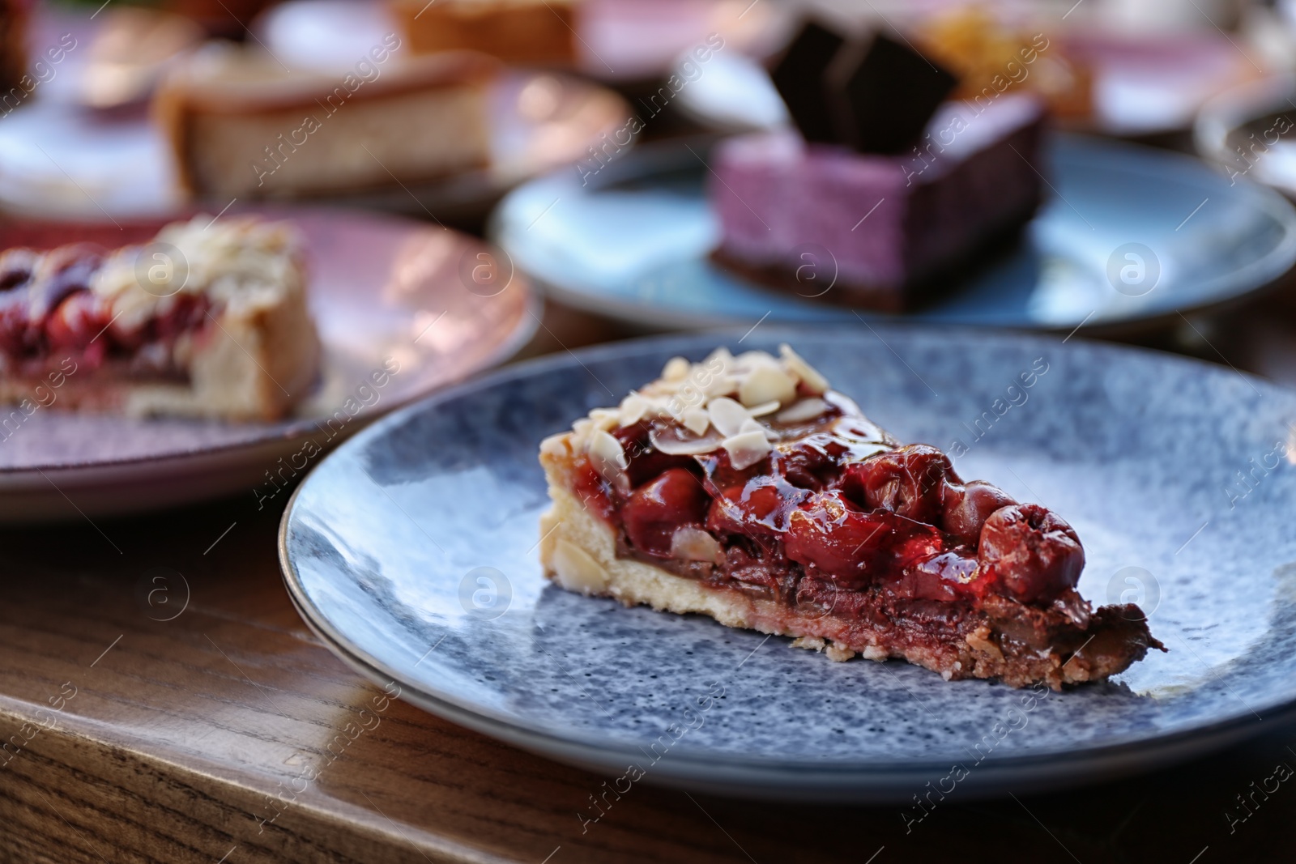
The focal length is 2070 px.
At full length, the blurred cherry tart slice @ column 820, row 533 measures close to 5 inches.
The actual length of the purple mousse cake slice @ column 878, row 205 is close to 3 inches.
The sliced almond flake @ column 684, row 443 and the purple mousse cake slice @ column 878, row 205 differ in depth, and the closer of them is the sliced almond flake.
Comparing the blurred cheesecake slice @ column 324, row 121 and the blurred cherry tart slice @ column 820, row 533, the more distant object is the blurred cheesecake slice.
